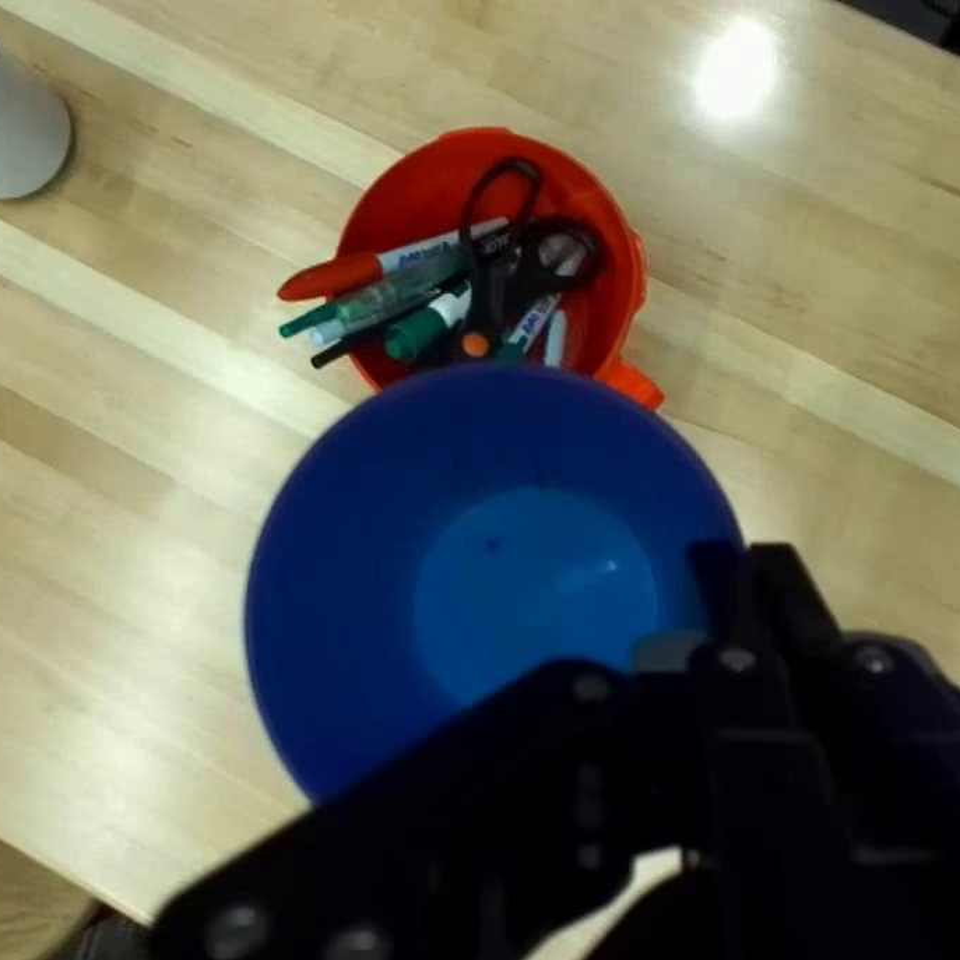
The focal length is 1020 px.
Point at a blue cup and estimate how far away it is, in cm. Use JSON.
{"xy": [489, 514], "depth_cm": 19.9}
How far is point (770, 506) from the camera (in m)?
0.524
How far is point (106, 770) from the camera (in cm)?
53.4
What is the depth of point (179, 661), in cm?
53.8
